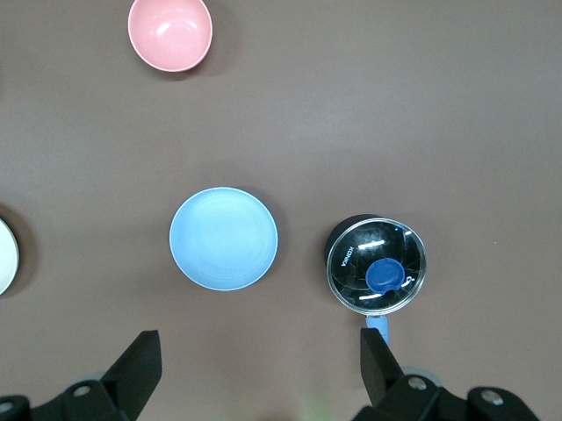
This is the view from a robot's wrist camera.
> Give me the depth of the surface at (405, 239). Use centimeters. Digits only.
56.6
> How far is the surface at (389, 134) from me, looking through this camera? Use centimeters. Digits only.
63.0
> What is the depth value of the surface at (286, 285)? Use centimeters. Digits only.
67.3
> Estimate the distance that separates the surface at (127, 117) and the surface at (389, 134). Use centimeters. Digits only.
48.5
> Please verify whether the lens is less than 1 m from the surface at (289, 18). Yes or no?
Yes.
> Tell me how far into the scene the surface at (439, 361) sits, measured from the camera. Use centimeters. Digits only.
69.7
